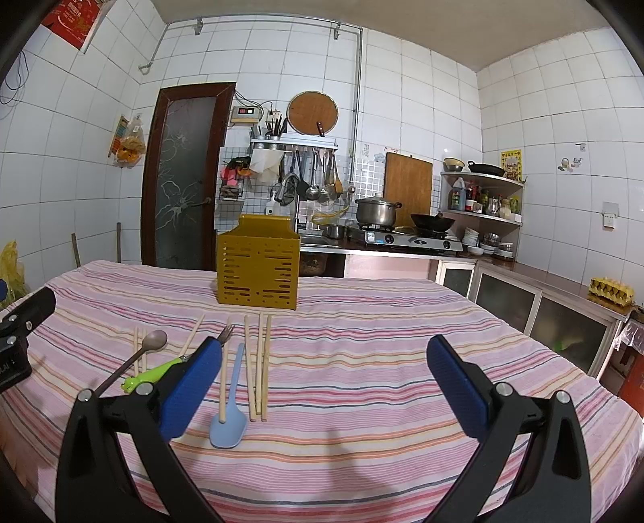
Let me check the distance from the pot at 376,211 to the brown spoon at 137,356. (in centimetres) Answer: Between the pot at 376,211 and the brown spoon at 137,356, the distance is 135.5 cm.
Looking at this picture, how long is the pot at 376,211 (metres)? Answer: In the real world, the longest dimension of the pot at 376,211 is about 0.238 m.
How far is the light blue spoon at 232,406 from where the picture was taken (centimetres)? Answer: Seen from the camera, the light blue spoon at 232,406 lies at a depth of 19.5 cm.
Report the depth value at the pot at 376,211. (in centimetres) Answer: Looking through the camera, the pot at 376,211 is about 139.6 cm away.
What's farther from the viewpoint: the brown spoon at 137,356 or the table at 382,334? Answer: Of the brown spoon at 137,356 and the table at 382,334, the one sitting further away is the table.
